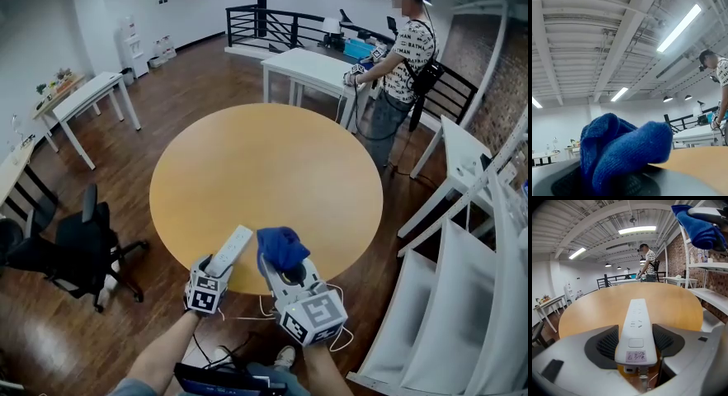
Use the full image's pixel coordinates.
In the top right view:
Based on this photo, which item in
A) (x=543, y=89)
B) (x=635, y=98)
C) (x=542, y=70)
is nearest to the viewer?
(x=542, y=70)

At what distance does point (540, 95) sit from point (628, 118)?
3.82 meters

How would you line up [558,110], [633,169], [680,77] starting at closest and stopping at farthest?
[633,169] → [558,110] → [680,77]

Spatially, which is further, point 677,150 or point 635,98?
point 635,98

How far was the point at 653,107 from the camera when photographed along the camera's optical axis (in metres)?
5.03

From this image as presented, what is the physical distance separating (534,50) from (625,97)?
3.81 metres

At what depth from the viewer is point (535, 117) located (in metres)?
2.33

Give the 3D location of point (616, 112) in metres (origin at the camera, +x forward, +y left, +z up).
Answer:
(4.097, 0.572, -0.641)

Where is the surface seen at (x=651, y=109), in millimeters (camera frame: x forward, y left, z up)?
(4934, -1101, -571)

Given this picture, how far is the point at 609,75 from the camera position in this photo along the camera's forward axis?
259.5cm

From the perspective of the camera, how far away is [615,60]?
2.14 meters

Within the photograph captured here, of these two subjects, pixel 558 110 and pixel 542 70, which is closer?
pixel 542 70

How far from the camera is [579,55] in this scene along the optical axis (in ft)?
6.25

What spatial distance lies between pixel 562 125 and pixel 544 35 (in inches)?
119.38

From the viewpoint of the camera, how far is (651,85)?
4.52 m

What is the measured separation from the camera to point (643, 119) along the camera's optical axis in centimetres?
453.1

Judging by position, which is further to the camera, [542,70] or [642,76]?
[642,76]

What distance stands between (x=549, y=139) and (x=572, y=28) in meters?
3.55

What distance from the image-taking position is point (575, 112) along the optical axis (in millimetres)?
3271

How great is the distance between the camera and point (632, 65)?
3.00m

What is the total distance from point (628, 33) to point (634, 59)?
1194mm

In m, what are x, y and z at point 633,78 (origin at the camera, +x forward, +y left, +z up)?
(3.759, -0.145, 0.761)

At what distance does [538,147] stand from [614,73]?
3.83m
